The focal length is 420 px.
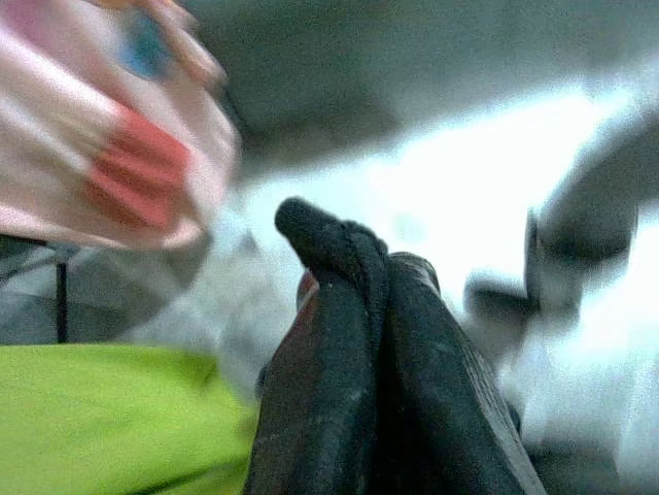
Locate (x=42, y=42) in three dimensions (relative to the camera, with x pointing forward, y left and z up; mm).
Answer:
(383, 266, 185)

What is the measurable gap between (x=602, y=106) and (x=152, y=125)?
2.611 ft

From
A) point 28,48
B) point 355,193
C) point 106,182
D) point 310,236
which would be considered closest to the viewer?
point 310,236

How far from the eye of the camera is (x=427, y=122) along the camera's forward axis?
844mm

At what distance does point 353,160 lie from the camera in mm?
842

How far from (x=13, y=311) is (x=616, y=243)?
1.06m

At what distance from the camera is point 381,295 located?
2.84 inches

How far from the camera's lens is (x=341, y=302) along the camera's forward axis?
0.07 metres

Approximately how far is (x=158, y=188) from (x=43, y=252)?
0.56 meters

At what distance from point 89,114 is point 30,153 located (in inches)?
2.62

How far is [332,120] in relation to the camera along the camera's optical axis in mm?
883

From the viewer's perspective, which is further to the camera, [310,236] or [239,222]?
[239,222]

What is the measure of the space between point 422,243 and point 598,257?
38.7cm

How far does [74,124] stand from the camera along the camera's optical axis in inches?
16.48

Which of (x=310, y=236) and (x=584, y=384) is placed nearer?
(x=310, y=236)

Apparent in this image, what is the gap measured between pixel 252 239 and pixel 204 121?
1.007 ft

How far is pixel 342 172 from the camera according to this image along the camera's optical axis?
2.739 feet

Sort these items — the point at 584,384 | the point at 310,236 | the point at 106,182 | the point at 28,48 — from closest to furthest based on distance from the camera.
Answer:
the point at 310,236 < the point at 28,48 < the point at 106,182 < the point at 584,384

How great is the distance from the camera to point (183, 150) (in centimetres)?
53.5

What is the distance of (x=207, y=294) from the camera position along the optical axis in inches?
31.78

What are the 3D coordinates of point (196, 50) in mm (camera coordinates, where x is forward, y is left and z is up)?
(483, 159, 226)

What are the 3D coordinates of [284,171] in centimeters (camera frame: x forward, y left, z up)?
(85.9, 10.0, 15.1)
